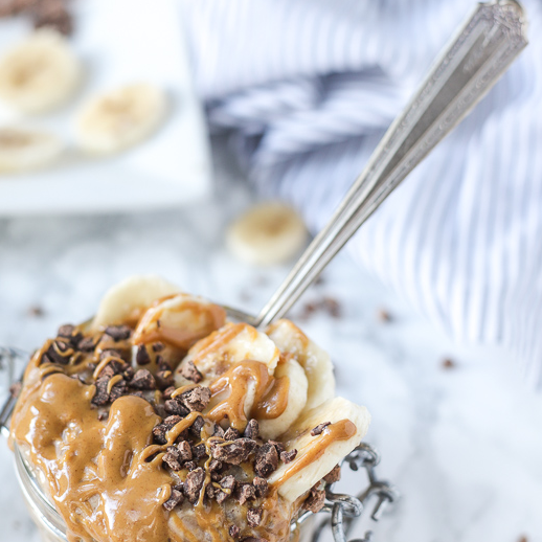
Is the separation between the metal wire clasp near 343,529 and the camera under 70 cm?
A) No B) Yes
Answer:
B
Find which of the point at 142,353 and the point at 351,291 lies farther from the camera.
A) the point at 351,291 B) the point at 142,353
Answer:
A
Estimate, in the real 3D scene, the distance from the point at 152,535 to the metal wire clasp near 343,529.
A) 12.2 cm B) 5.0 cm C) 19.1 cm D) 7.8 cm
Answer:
B
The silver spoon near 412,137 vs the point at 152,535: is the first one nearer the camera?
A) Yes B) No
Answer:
B
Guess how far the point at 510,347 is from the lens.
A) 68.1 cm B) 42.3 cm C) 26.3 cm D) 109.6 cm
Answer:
B
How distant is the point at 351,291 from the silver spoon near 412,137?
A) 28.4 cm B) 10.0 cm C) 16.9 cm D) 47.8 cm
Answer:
B
